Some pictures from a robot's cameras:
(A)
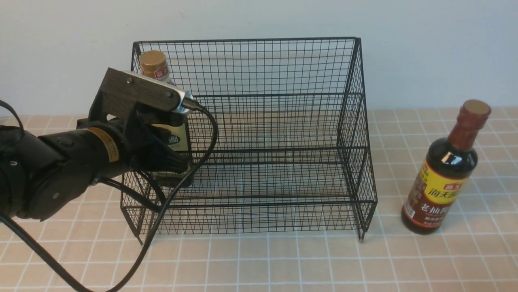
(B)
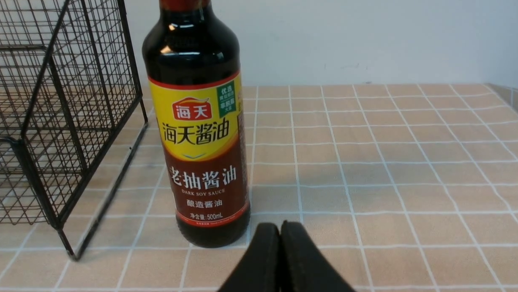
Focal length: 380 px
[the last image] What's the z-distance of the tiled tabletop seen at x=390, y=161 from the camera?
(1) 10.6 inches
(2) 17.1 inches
2
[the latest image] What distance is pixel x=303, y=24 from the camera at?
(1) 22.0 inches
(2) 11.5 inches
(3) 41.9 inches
1
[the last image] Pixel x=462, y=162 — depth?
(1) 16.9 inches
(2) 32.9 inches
1
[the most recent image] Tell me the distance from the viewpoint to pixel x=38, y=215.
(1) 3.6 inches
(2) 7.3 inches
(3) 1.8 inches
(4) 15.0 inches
4
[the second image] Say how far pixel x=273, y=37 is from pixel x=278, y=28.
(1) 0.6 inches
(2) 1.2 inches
1
